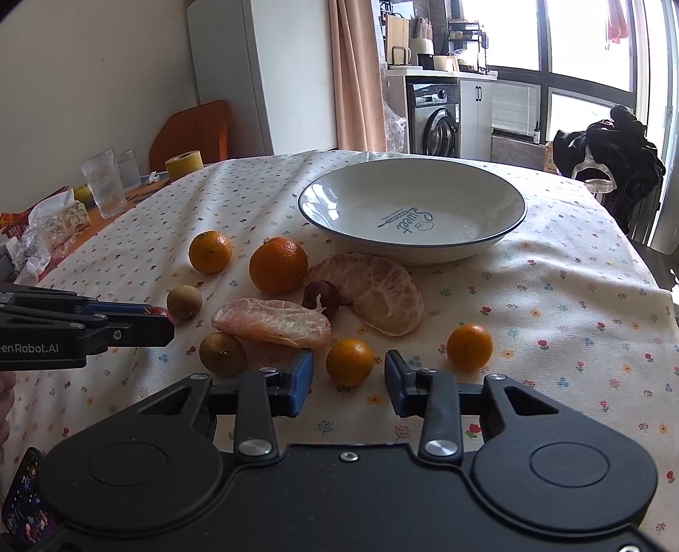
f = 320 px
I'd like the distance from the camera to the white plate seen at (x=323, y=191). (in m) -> 0.320 metres
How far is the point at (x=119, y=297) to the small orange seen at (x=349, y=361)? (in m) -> 0.252 metres
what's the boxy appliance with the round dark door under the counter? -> it's a front-loading washing machine.
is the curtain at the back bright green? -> no, the curtain is a pinkish beige colour.
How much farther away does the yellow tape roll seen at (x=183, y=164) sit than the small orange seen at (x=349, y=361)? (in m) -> 0.406 metres
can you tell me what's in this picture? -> a black gripper is facing a table with a flower-patterned cloth, where small orange fruits, peeled citrus pieces and round brown fruits sit near a big white dish, with another gripper on the left and a kitchen area behind.
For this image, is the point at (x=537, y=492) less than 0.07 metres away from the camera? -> yes
